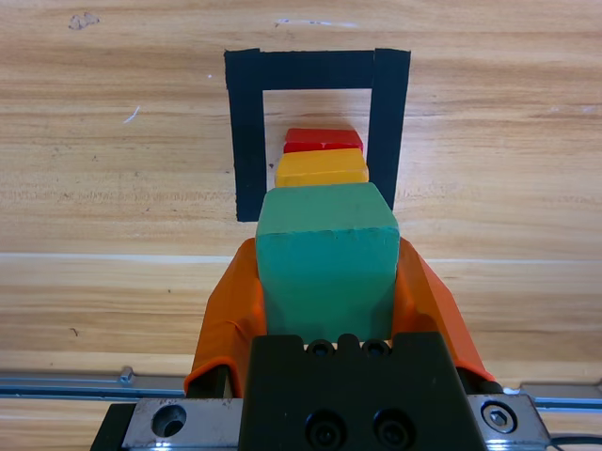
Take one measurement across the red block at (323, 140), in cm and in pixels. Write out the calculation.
True span ≈ 4.1 cm
Edge pixels: (285, 140), (361, 140)
Span in pixels = 361 − 285 = 76 px
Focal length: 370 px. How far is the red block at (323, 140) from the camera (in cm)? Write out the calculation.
Depth = focal length × true span ÷ span in pixels = 370 × 4.1 ÷ 76 = 20.0 cm
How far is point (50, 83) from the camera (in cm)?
21.4
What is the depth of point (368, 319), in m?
0.122
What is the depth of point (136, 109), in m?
0.219
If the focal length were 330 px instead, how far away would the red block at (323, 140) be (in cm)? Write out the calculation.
Depth = focal length × true span ÷ span in pixels = 330 × 4.1 ÷ 76 = 17.8 cm
